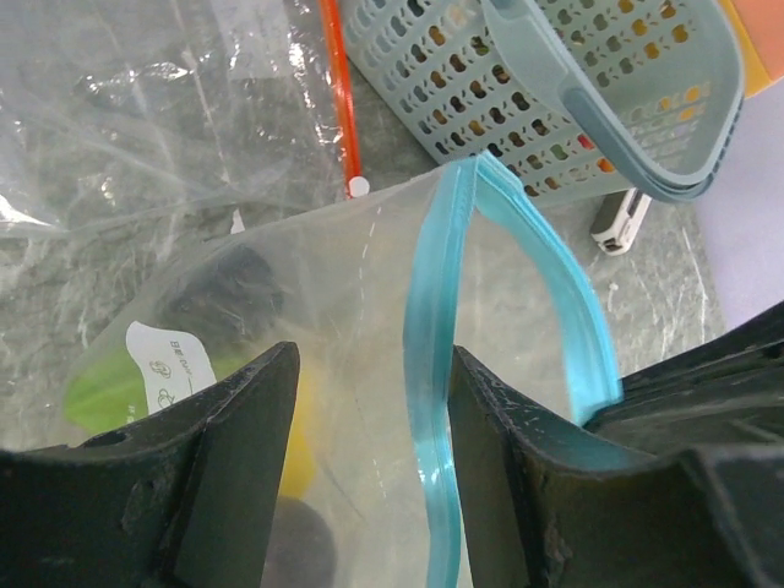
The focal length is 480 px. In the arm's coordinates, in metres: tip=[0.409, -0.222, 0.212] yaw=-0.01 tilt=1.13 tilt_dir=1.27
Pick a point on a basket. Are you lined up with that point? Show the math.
Basket: at (588, 86)
Where the gripper would land if lowered straight down: (242, 370)
Gap right in the image: about 0.142 m
Gap up in the image: about 0.158 m
Image right, in the arm's axes = (cos(yaw), sin(yaw)) = (cos(-0.01), sin(-0.01)) = (1.000, -0.010)
Image up, in the arm's axes = (-sin(yaw), cos(yaw)) = (0.010, 1.000)
Move = gap right * image right + gap up * image up = 0.142 * (1.000, -0.010) + 0.158 * (0.010, 1.000) = (0.144, 0.157) m
Target = tip + move = (0.409, -0.222) + (0.144, 0.157) = (0.553, -0.065) m
Distance to move = sqrt(0.144^2 + 0.157^2) = 0.213 m
Lined up (within 0.02 m)? 0.213 >= 0.02, so no
